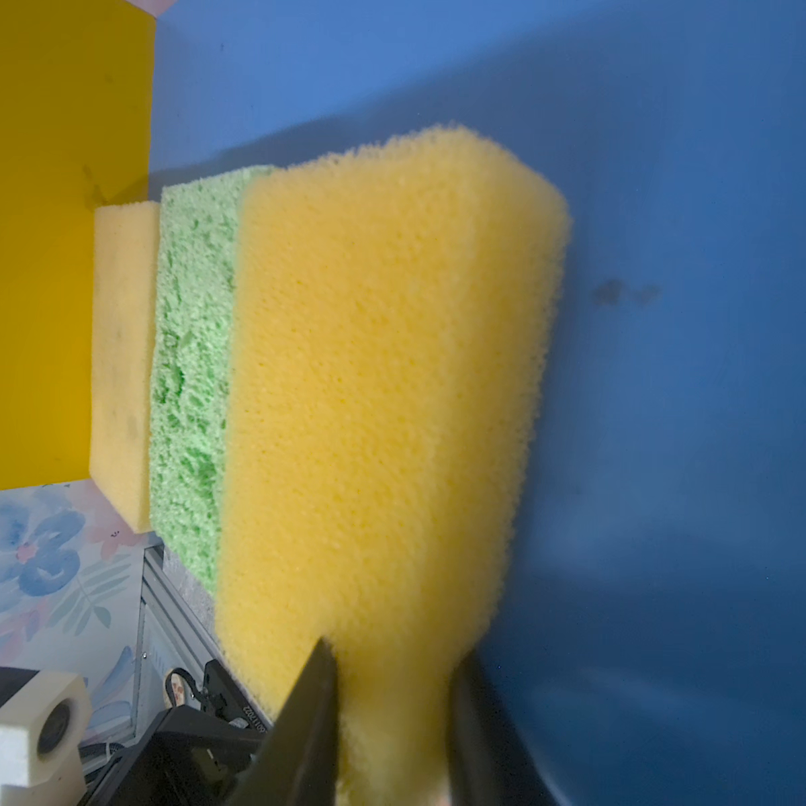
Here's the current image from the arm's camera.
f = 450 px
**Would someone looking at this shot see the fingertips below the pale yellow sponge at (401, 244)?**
yes

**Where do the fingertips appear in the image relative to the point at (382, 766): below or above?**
above

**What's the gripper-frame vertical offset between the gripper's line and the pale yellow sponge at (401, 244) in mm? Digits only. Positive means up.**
75

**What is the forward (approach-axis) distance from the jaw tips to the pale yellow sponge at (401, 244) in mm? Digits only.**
18

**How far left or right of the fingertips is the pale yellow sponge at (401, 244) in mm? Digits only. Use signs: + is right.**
3

